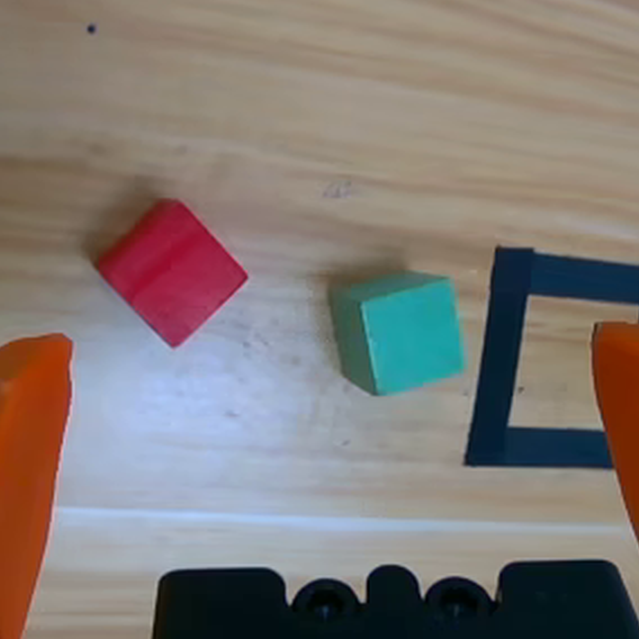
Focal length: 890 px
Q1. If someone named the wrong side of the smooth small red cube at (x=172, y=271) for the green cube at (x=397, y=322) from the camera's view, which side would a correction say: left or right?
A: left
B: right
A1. B

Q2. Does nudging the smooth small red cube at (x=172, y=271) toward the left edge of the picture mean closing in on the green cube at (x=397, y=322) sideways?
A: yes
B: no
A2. B

